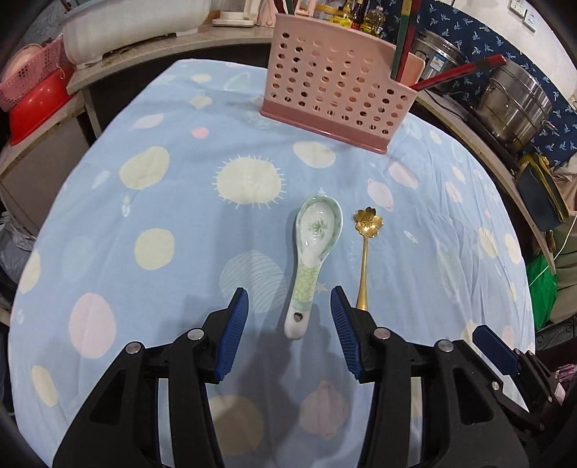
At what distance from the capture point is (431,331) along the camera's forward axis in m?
0.156

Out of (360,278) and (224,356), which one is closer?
(224,356)

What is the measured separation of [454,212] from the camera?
0.810 ft

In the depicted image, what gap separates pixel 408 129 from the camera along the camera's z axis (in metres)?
0.322

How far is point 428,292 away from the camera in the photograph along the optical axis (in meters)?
0.176

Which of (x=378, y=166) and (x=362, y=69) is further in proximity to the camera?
(x=378, y=166)

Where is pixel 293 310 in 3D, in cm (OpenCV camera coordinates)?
(0.3, 5.1, 14.1)

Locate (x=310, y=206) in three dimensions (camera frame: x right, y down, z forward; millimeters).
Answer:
(18, -23, 183)

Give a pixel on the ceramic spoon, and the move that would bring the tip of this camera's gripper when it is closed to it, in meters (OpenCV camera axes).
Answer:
(311,256), offset (0.017, -0.017, 0.035)

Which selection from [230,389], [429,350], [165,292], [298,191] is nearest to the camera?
[429,350]

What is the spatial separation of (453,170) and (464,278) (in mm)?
224

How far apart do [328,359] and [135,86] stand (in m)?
0.592

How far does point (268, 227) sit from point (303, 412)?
0.143 metres

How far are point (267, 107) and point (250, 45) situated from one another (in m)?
0.341

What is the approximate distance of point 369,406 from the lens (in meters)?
0.116

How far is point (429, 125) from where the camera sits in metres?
0.355

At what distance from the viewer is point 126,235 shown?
144 mm

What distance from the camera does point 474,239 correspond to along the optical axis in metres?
0.226
